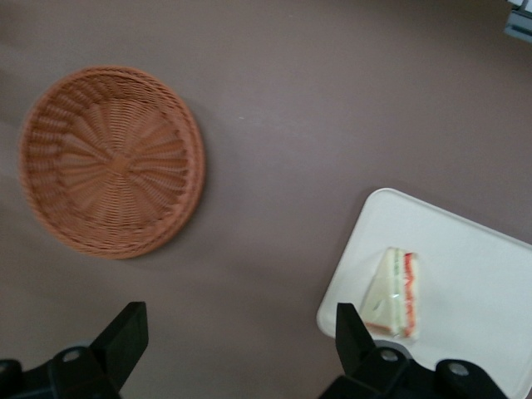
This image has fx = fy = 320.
(1) For my lab report, what is the width of the sandwich at (x=395, y=293)? I need it in mm. Reply in plain English.
Solution: About 79 millimeters, judging by the image.
(2) the basket at (x=112, y=162), width
I need it in mm. Reply in plain English.
Solution: 289 millimeters or so.
(3) Between the sandwich at (x=395, y=293) and the basket at (x=112, y=162), how far is it? I need it in mm. Reply in plain English.
Solution: It's about 506 millimeters.
(4) Please tell me how long the sandwich at (x=395, y=293) is. I need it in mm. Reply in plain English.
Solution: Approximately 135 millimeters.
